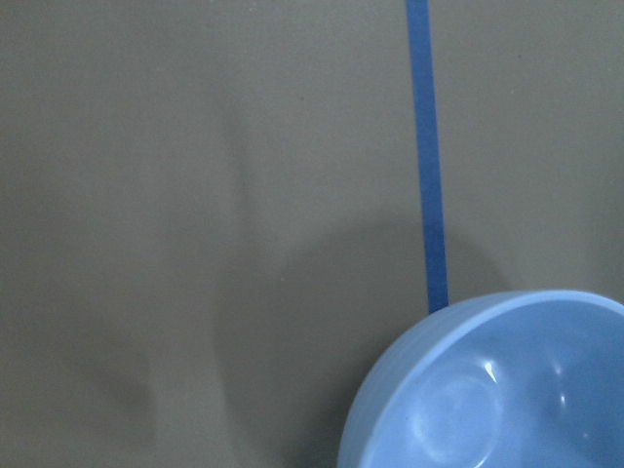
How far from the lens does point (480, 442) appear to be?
0.187 m

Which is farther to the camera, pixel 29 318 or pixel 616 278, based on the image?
pixel 616 278

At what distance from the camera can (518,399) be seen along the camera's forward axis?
18.9 centimetres

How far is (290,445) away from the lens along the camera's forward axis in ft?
0.592

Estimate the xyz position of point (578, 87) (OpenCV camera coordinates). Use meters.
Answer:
(0.121, -0.068, 0.205)

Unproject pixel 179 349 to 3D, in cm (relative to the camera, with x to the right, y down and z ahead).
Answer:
(-4.9, 4.2, 16.6)

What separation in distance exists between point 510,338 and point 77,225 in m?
0.166

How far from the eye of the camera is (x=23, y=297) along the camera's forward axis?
152 mm

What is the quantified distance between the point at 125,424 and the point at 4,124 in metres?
0.111

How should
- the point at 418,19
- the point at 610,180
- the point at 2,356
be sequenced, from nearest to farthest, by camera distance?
the point at 2,356 < the point at 418,19 < the point at 610,180

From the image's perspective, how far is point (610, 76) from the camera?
0.210 meters

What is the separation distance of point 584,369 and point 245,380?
0.133 metres

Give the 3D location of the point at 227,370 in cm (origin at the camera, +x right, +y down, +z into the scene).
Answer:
(-3.2, 5.1, 17.2)

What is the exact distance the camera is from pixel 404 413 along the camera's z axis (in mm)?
178

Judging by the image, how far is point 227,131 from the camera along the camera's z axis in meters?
0.165

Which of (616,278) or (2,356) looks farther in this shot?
(616,278)

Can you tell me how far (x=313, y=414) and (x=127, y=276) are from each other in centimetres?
9.0

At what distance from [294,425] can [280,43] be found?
0.148 meters

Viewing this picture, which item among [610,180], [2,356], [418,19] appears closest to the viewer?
[2,356]

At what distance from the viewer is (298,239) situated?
17.5cm

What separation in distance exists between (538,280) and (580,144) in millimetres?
65

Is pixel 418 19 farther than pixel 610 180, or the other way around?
pixel 610 180

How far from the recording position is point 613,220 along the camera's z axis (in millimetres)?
216
